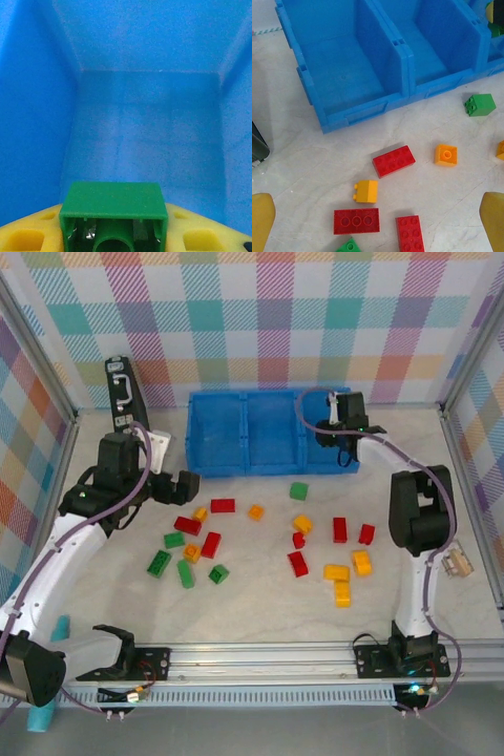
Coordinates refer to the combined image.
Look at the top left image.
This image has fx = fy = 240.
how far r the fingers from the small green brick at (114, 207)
Around 1.0 inches to the small green brick at (114, 207).

